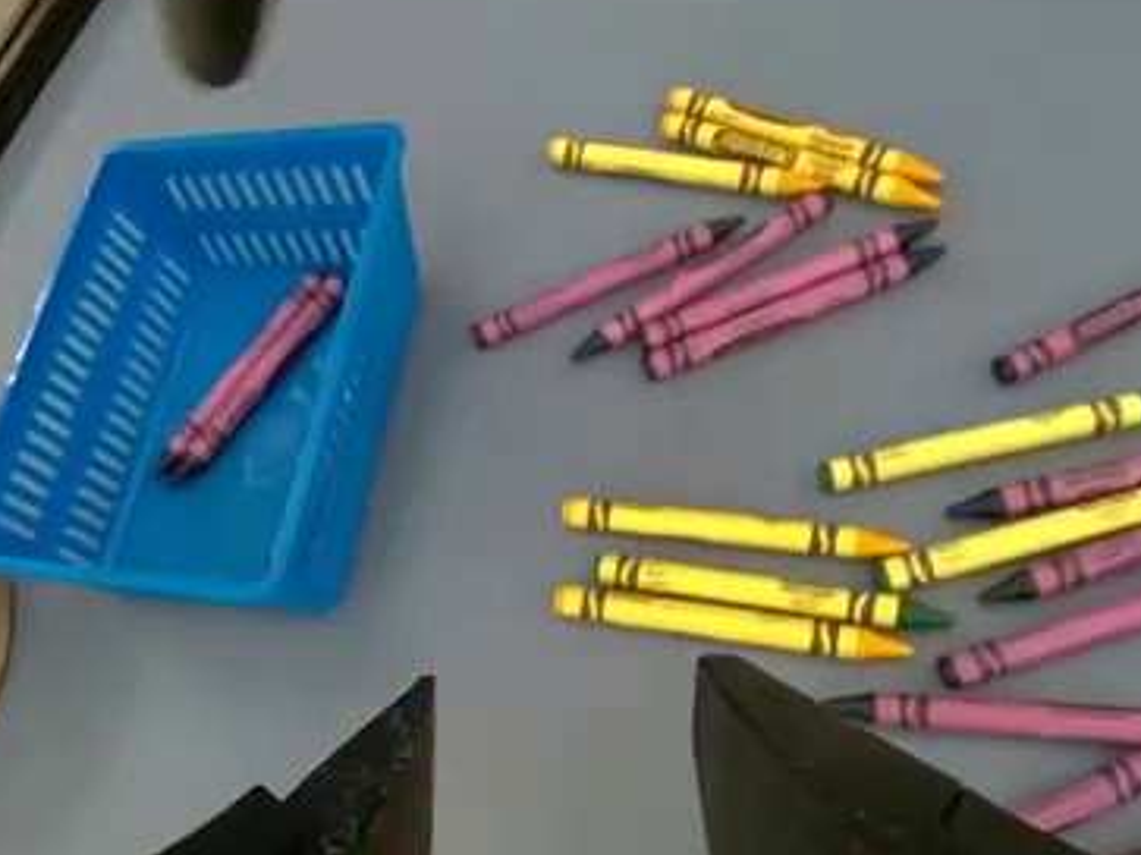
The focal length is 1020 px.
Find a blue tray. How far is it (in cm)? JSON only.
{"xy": [224, 215], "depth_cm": 35.1}
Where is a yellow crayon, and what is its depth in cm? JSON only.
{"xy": [997, 438], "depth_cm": 26.3}
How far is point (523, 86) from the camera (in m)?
0.37
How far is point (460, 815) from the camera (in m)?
0.27
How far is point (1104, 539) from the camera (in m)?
0.25
